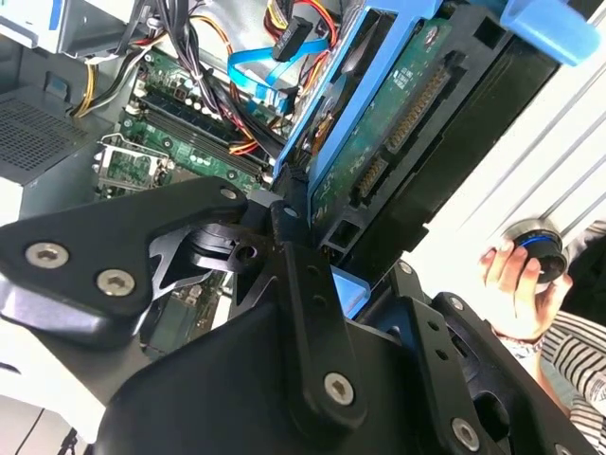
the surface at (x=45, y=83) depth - 0.377 m
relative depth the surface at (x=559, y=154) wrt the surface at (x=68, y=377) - 0.351 m
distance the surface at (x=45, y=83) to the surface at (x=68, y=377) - 0.422 m
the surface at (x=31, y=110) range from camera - 0.347 m
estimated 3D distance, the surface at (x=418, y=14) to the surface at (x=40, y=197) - 0.323 m
